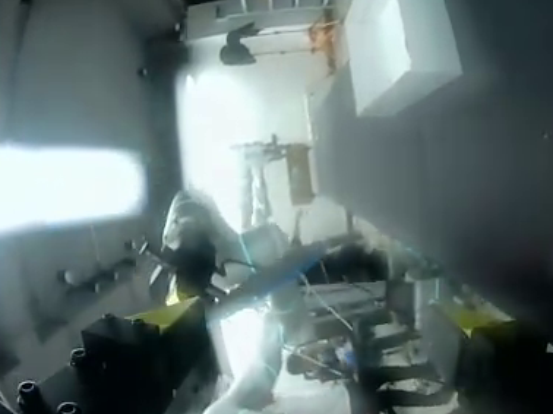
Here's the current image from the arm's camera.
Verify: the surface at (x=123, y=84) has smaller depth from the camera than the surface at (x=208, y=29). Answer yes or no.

yes

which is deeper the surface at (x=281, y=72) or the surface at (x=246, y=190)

surface at (x=281, y=72)

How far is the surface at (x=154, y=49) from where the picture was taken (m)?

4.27

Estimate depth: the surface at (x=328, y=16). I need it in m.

4.47

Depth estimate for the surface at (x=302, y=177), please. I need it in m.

4.64

